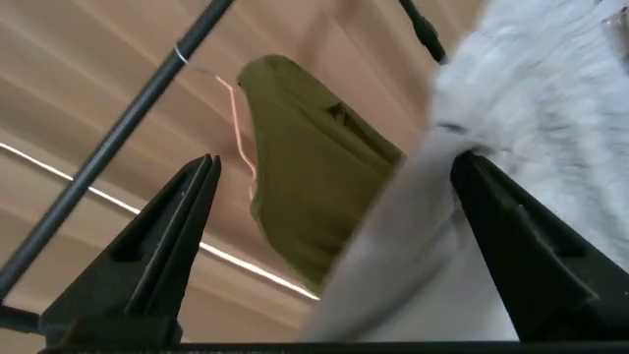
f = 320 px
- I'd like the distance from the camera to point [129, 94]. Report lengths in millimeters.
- 507 millimeters.
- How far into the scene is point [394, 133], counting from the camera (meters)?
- 0.856 meters.
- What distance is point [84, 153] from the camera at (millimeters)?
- 493 millimeters.
